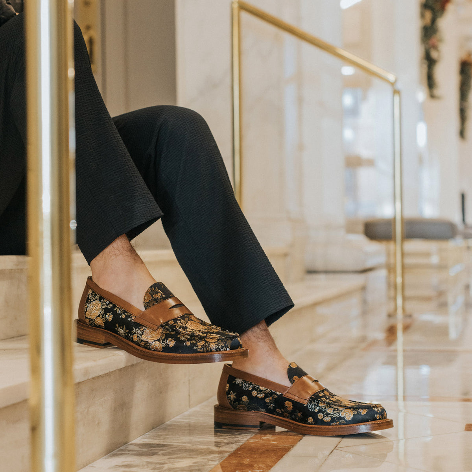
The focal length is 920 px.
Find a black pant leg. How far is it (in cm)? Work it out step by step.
Position in the image: (203, 217)
Endpoints: (147, 108), (259, 321)
Span in the image = √((259 - 147)² + (321 - 108)²) = 241 px
Actual span ≈ 39.9 cm
Depth = focal length · actual span / span in the image = 920 · 39.9 / 241 = 152.3 cm
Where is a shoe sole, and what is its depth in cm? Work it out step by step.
Position in the image: (289, 424)
Endpoints: (214, 417), (392, 426)
Span in the image = √((392 - 214)² + (426 - 417)²) = 178 px
Actual span ≈ 29.6 cm
Depth = focal length · actual span / span in the image = 920 · 29.6 / 178 = 153.0 cm
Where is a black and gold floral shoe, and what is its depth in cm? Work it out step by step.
Position in the image: (292, 406)
Endpoints: (218, 395), (392, 422)
Span in the image = √((392 - 218)² + (422 - 395)²) = 176 px
Actual span ≈ 28.8 cm
Depth = focal length · actual span / span in the image = 920 · 28.8 / 176 = 150.5 cm
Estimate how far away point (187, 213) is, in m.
1.53
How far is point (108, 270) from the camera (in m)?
1.44
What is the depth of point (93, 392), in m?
1.40
